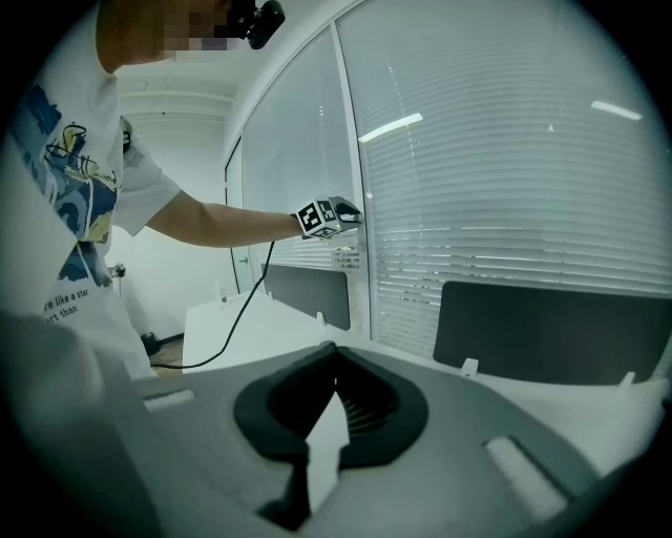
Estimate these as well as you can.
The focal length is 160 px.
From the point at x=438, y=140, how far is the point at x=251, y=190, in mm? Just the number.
1271
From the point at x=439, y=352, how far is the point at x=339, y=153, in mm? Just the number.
728
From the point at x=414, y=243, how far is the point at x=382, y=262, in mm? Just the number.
116
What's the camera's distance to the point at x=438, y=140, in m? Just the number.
0.305
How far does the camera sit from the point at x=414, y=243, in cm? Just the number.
41.4
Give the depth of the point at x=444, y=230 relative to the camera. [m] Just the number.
0.353
